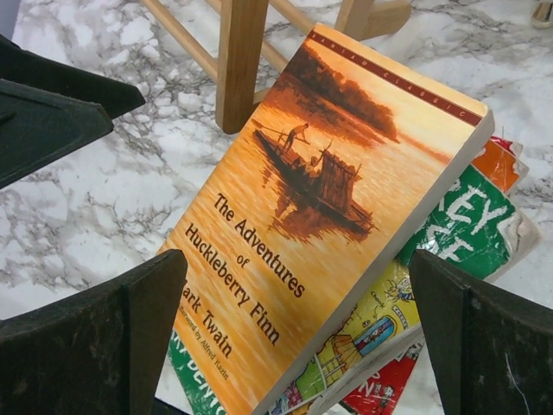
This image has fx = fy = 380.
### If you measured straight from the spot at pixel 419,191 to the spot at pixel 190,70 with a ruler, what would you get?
~421 millimetres

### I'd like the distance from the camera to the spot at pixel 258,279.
~181 millimetres

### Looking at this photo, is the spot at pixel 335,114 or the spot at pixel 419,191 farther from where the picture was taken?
the spot at pixel 335,114

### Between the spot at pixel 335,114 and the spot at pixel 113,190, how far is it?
~431 millimetres

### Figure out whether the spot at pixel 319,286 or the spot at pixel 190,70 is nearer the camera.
the spot at pixel 319,286

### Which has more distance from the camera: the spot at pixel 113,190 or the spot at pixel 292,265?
the spot at pixel 113,190

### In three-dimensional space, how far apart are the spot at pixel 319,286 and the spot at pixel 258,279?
~33 millimetres

